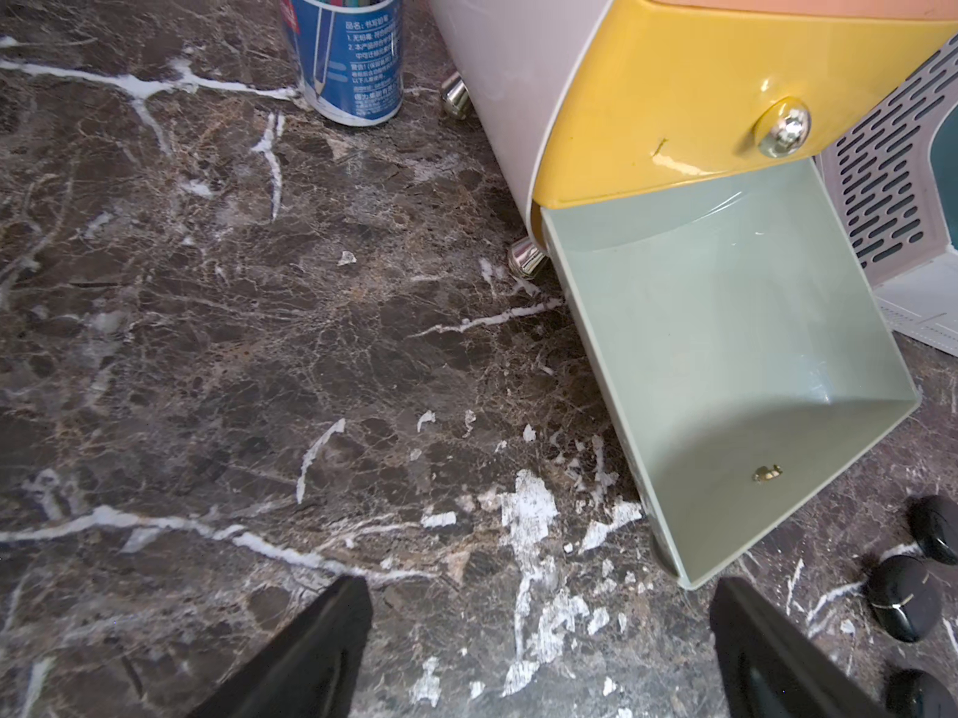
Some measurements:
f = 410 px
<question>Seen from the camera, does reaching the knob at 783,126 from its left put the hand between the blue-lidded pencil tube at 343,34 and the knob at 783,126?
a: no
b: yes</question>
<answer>b</answer>
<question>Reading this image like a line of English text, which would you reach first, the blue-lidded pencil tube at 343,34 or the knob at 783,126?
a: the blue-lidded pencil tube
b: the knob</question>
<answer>a</answer>
